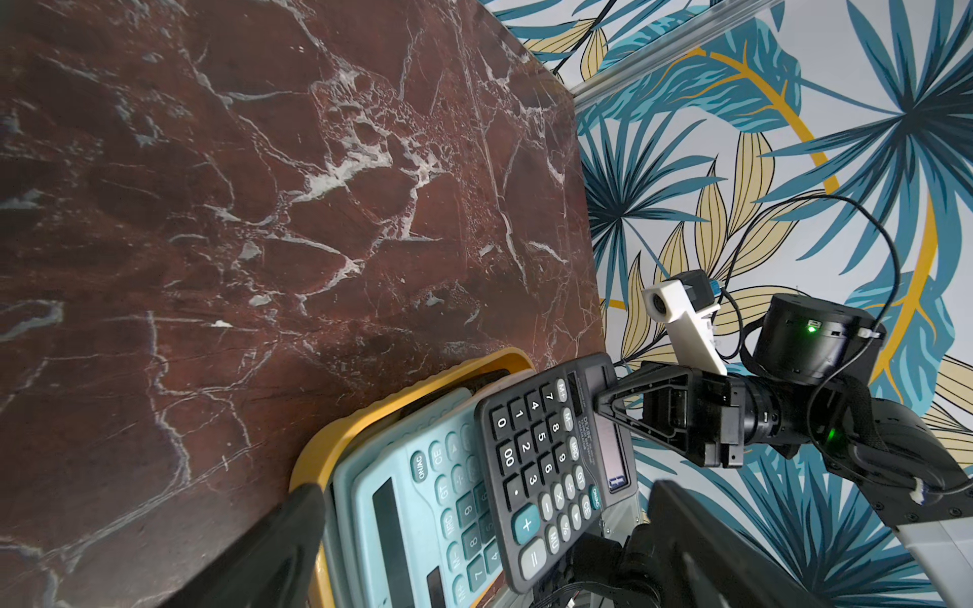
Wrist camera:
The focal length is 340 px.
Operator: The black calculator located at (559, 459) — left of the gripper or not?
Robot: no
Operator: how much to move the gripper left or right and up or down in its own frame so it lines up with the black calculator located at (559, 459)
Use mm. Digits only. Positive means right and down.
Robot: (54, 122)
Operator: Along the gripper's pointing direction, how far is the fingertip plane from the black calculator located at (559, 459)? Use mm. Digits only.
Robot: 114
